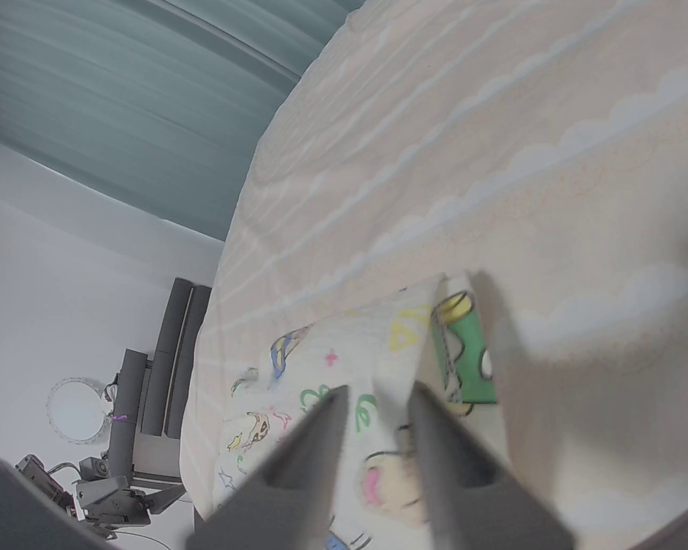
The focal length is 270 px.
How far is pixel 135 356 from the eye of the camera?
5.705 ft

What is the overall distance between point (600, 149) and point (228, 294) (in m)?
0.678

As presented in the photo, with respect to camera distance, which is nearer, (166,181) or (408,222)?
(408,222)

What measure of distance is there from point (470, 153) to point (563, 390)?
0.139 meters

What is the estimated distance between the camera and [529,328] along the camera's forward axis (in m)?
0.101

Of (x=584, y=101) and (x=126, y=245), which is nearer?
(x=584, y=101)

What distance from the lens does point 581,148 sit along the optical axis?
92 mm

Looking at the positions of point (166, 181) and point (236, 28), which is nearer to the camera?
point (236, 28)

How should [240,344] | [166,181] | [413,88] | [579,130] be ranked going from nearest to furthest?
[579,130] → [413,88] → [240,344] → [166,181]

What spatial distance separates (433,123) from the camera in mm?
189

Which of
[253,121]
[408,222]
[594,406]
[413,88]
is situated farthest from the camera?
[253,121]

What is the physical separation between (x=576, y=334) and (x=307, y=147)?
1.591 feet

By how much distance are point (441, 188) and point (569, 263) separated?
3.69 inches

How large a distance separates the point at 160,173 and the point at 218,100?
79.4 cm

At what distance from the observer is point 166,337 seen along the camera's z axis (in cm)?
186.8

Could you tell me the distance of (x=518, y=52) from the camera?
129mm

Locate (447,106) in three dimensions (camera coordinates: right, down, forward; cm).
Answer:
(8.0, -13.0, 17.9)

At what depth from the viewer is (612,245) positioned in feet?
0.253

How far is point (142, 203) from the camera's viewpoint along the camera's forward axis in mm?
1941

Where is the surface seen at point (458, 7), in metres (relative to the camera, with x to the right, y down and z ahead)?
(0.122, -0.295, 0.202)

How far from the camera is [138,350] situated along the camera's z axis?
1.856m

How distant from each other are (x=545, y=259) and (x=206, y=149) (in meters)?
1.922

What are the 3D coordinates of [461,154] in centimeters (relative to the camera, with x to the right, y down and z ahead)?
(7.6, -7.7, 15.5)
